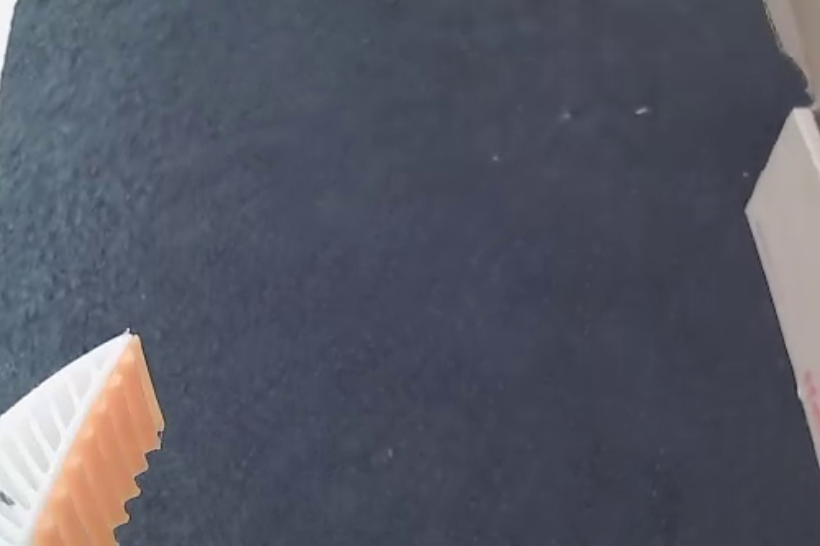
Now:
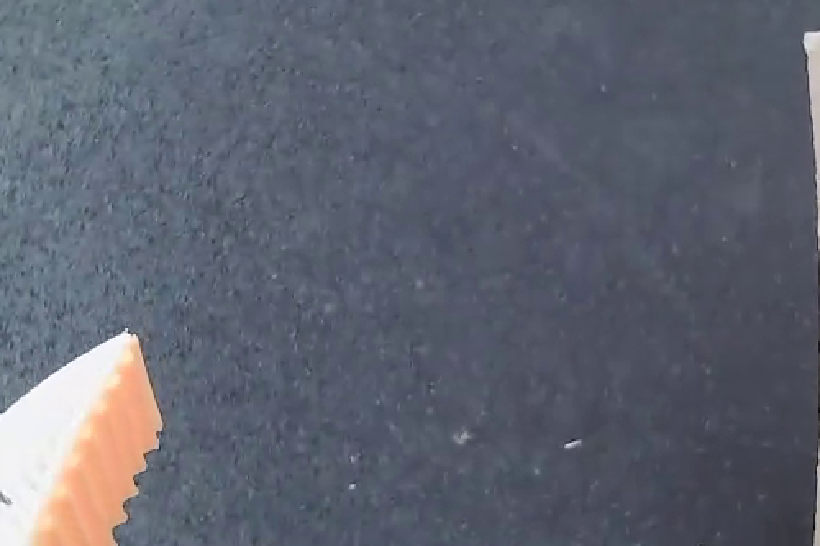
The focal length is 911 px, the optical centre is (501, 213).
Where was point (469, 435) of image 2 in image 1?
[572, 113]
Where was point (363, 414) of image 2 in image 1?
[497, 110]
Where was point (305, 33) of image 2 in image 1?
out of view
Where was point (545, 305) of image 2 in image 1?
[607, 32]
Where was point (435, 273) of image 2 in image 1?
[532, 22]
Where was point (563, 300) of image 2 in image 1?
[619, 28]
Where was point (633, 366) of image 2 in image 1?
[673, 61]
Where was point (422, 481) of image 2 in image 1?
[544, 146]
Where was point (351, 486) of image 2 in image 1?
[495, 157]
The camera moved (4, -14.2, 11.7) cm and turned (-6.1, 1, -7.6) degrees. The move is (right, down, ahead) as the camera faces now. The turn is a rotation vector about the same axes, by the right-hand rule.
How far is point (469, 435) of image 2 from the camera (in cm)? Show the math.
Same point in image 1: (572, 113)
Lens distortion: small
Corrected for the turn = (572, 113) rotated by (6.1, -1, 7.6) degrees = (576, 23)
Shift in y = 23 - 435 = -412 px
Pixels from centre = 23 - 213 = -190 px
Depth = (focal length · move down - pixels from centre · move ahead) / shift = (911 · (-14.2) - (-190) · 11.7) / (-412) = (-12936.2 - (-2223)) / (-412) = -10713.2 / (-412) = 26.0 cm
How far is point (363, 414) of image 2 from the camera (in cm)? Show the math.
Same point in image 1: (497, 110)
Lens distortion: small
Corrected for the turn = (497, 110) rotated by (6.1, -1, 7.6) degrees = (501, 10)
Shift in y = 10 - 414 = -404 px
Pixels from centre = 10 - 213 = -203 px
Depth = (focal length · move down - pixels from centre · move ahead) / shift = (911 · (-14.2) - (-203) · 11.7) / (-404) = (-12936.2 - (-2375.1)) / (-404) = -10561.1 / (-404) = 26.1 cm
